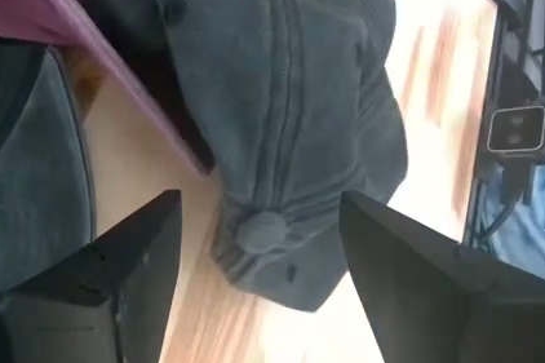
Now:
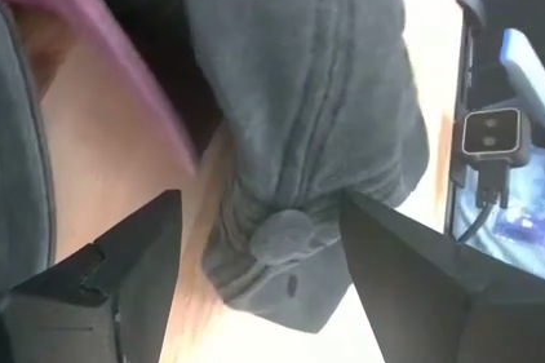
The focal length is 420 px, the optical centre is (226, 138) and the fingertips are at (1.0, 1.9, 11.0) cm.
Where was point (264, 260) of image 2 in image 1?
[249, 250]
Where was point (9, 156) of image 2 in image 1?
[60, 164]
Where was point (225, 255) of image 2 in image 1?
[224, 245]
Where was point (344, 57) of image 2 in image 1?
[296, 96]
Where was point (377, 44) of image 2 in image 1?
[325, 82]
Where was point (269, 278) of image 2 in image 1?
[261, 265]
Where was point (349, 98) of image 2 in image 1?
[304, 126]
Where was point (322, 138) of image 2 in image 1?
[286, 157]
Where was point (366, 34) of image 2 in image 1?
[314, 76]
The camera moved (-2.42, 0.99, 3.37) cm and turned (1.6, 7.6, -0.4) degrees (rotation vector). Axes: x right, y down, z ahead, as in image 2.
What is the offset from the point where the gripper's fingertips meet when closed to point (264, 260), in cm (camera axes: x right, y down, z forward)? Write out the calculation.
Match in image 1: (249, 250)
Lens distortion: small
Without the rotation = (249, 250) rotated by (-1.6, -7.6, 0.4) degrees = (192, 263)
Parallax in x = 192 - 264 = -72 px
Pixels from centre = 192 - 226 = -34 px
Depth = (focal length * move right - pixels from centre * move ahead) / parallax = (420 * (-2.42) - (-34) * 3.37) / (-72) = (-1016.4 - (-114.58)) / (-72) = -901.82 / (-72) = 12.5 cm
Right of the camera = (x - centre x) * depth / focal length = (264 - 226) * 12.5 / 420 = 1.1 cm
Down from the camera = (y - centre y) * depth / focal length = (260 - 138) * 12.5 / 420 = 3.6 cm
From the fingertips = (right, down, depth) - fingertips = (1.1, 3.6, 12.5) - (1.0, 1.9, 11.0) = (0.1, 1.7, 1.5) cm
If I closed now, would that point be between the fingertips? no
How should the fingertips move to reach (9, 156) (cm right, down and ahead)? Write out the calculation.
Match in image 1: (60, 164)
Lens distortion: small
Without the rotation = (60, 164) rotated by (-1.6, -7.6, 0.4) degrees = (-9, 176)
Parallax in y = 176 - 156 = 20 px
Pixels from centre = 176 - 138 = 38 px
Depth = (focal length * move down - pixels from centre * move ahead) / parallax = (420 * 0.99 - 38 * 3.37) / 20 = (415.8 - 128.06) / 20 = 287.74 / 20 = 14.4 cm
Right of the camera = (x - centre x) * depth / focal length = (9 - 226) * 14.4 / 420 = -7.4 cm
Down from the camera = (y - centre y) * depth / focal length = (156 - 138) * 14.4 / 420 = 0.6 cm
From the fingertips = (right, down, depth) - fingertips = (-7.4, 0.6, 14.4) - (1.0, 1.9, 11.0) = (-8.4, -1.3, 3.4) cm
If I closed now, would that point be between the fingertips? no
